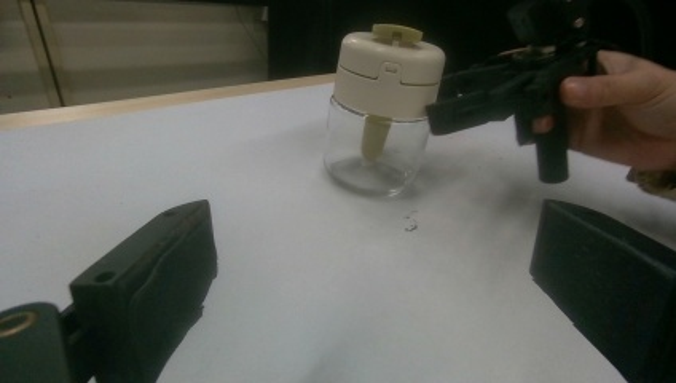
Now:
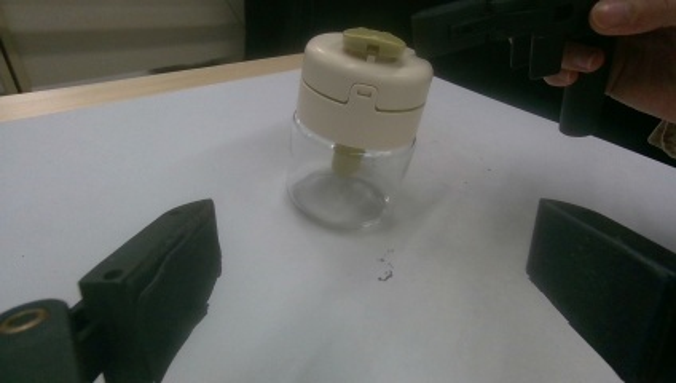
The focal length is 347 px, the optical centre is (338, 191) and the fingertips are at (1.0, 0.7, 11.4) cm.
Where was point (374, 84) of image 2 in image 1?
[399, 62]
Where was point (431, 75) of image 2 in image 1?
[443, 61]
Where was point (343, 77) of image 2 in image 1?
[374, 57]
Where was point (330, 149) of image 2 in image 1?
[363, 120]
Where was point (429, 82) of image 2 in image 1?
[442, 65]
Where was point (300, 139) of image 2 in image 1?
[337, 117]
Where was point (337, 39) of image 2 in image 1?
[366, 34]
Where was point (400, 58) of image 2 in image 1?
[418, 44]
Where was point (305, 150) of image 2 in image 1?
[340, 126]
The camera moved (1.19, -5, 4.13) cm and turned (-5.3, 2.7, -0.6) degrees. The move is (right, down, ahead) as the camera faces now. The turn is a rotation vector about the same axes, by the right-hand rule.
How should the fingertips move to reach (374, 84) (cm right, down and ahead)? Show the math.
Same point in image 1: (399, 62)
Lens distortion: small
Without the rotation = (399, 62) rotated by (5.3, -2.7, 0.6) degrees = (386, 26)
Shift in y = 26 - 84 = -58 px
Pixels from centre = 26 - 191 = -165 px
Depth = (focal length · move down - pixels from centre · move ahead) / shift = (347 · (-5) - (-165) · 4.13) / (-58) = (-1735 - (-681.45)) / (-58) = -1053.55 / (-58) = 18.2 cm
Right of the camera = (x - centre x) · depth / focal length = (374 - 338) · 18.2 / 347 = 1.9 cm
Down from the camera = (y - centre y) · depth / focal length = (84 - 191) · 18.2 / 347 = -5.6 cm
From the fingertips = (right, down, depth) - fingertips = (1.9, -5.6, 18.2) - (1.0, 0.7, 11.4) = (0.9, -6.3, 6.8) cm
Between the fingers? no
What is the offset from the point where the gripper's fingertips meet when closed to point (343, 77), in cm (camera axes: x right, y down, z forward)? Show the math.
Same point in image 1: (374, 57)
Lens distortion: small
Without the rotation = (374, 57) rotated by (5.3, -2.7, 0.6) degrees = (360, 20)
Shift in y = 20 - 77 = -57 px
Pixels from centre = 20 - 191 = -171 px
Depth = (focal length · move down - pixels from centre · move ahead) / shift = (347 · (-5) - (-171) · 4.13) / (-57) = (-1735 - (-706.23)) / (-57) = -1028.77 / (-57) = 18.0 cm
Right of the camera = (x - centre x) · depth / focal length = (343 - 338) · 18.0 / 347 = 0.3 cm
Down from the camera = (y - centre y) · depth / focal length = (77 - 191) · 18.0 / 347 = -5.9 cm
From the fingertips = (right, down, depth) - fingertips = (0.3, -5.9, 18.0) - (1.0, 0.7, 11.4) = (-0.7, -6.6, 6.6) cm
Between the fingers? no
